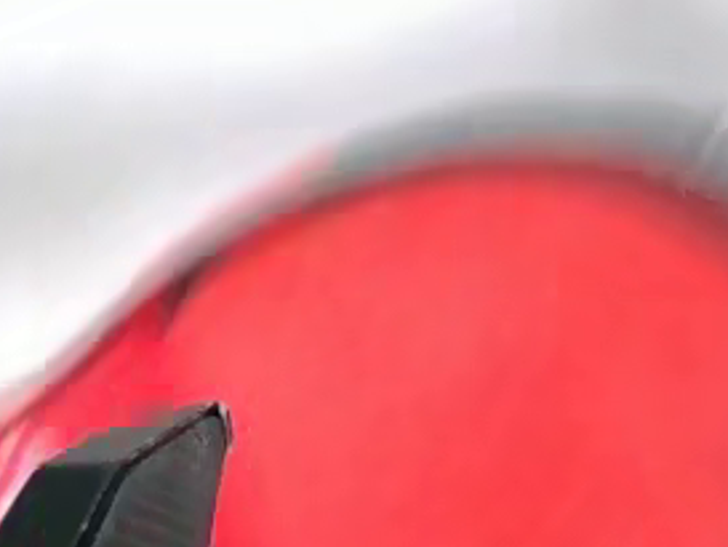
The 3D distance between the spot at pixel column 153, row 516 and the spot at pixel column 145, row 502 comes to 0.3 cm.
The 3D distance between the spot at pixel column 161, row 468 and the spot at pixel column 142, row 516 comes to 0.6 cm.
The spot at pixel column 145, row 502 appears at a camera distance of 8.2 cm.
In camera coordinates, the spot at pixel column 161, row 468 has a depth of 8.6 cm.
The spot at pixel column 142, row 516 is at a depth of 8.1 cm.
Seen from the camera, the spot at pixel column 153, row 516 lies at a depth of 8.4 cm.
